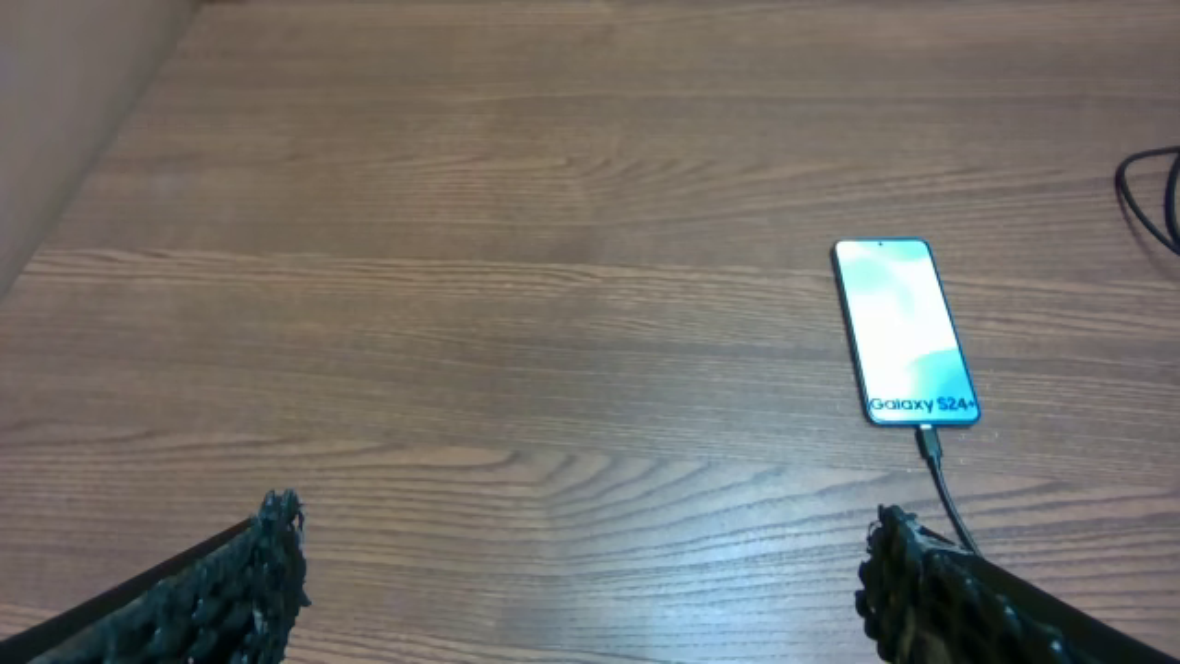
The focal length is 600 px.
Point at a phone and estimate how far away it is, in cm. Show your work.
Position in the image: (908, 353)
Opposite edges: (852, 344), (952, 323)
Size in the image = sqrt((952 - 852)**2 + (344 - 323)**2) = 102 px
True size ~ 7.6 cm
Distance = focal length * true size / size in the image = 600 * 7.6 / 102 = 44.7 cm
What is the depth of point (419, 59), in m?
0.645
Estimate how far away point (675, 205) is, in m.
0.521
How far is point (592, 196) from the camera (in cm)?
53.1
